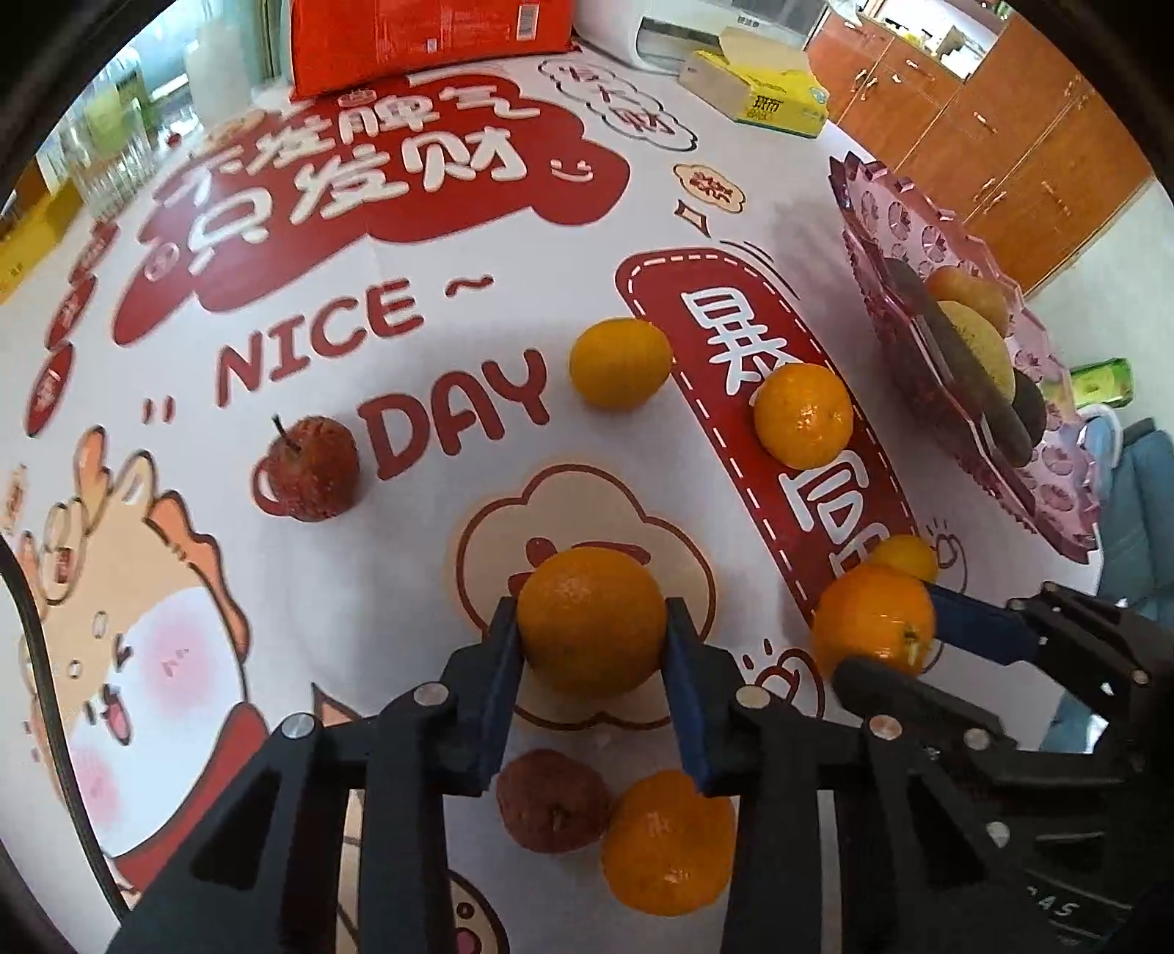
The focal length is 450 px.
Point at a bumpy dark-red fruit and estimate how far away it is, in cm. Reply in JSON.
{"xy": [312, 465], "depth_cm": 11.0}
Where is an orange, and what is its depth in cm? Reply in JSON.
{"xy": [593, 617], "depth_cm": 10.0}
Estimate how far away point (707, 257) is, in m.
0.20
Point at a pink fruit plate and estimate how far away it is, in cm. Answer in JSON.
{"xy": [890, 220], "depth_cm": 21.2}
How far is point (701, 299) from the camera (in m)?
0.19
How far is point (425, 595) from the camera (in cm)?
12.9
